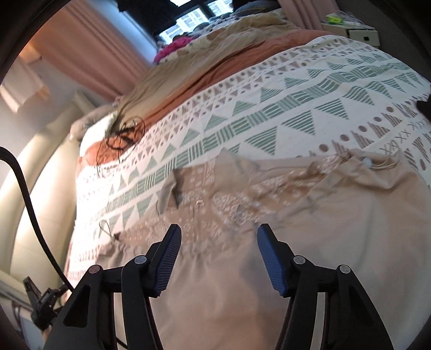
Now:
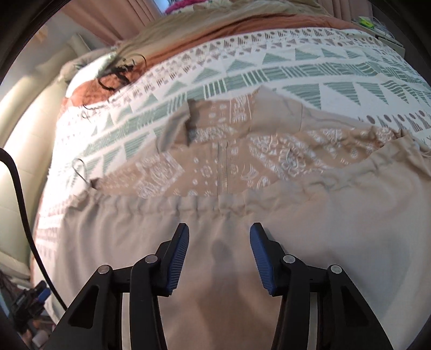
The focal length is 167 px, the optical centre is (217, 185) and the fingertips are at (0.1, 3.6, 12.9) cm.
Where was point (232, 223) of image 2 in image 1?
[200, 261]
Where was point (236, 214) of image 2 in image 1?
[202, 255]
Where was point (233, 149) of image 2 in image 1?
[202, 209]
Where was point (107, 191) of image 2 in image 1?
[128, 242]
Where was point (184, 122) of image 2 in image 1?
[172, 190]
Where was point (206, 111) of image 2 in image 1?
[188, 177]
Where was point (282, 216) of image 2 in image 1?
[227, 255]
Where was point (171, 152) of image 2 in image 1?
[166, 214]
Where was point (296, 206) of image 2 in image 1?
[235, 248]
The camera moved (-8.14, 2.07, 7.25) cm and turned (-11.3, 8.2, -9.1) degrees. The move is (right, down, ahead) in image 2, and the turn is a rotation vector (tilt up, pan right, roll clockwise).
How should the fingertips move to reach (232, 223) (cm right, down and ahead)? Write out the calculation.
In image 1: (200, 261)
Lens distortion: small
Without the rotation = (200, 261) rotated by (11.3, -8.2, 9.1) degrees = (168, 220)
Shift in x = 168 - 232 = -64 px
Pixels from centre = 168 - 217 = -49 px
Depth = (focal length * move right - pixels from centre * move ahead) / shift = (167 * (-8.14) - (-49) * 7.25) / (-64) = (-1359.38 - (-355.25)) / (-64) = -1004.13 / (-64) = 15.7 cm
Right of the camera = (x - centre x) * depth / focal length = (232 - 217) * 15.7 / 167 = 1.4 cm
Down from the camera = (y - centre y) * depth / focal length = (223 - 185) * 15.7 / 167 = 3.6 cm
From the fingertips = (right, down, depth) - fingertips = (1.4, 3.6, 15.7) - (0.1, 3.6, 12.9) = (1.3, 0.0, 2.8) cm
If I closed now, would that point be between the fingertips? no
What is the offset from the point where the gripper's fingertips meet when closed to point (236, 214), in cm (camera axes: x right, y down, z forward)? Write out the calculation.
In image 1: (202, 255)
Lens distortion: small
Without the rotation = (202, 255) rotated by (11.3, -8.2, 9.1) degrees = (171, 215)
Shift in x = 171 - 236 = -65 px
Pixels from centre = 171 - 217 = -46 px
Depth = (focal length * move right - pixels from centre * move ahead) / shift = (167 * (-8.14) - (-46) * 7.25) / (-65) = (-1359.38 - (-333.5)) / (-65) = -1025.88 / (-65) = 15.8 cm
Right of the camera = (x - centre x) * depth / focal length = (236 - 217) * 15.8 / 167 = 1.8 cm
Down from the camera = (y - centre y) * depth / focal length = (214 - 185) * 15.8 / 167 = 2.7 cm
From the fingertips = (right, down, depth) - fingertips = (1.8, 2.7, 15.8) - (0.1, 3.6, 12.9) = (1.7, -0.9, 2.9) cm
If I closed now, would that point be between the fingertips? no
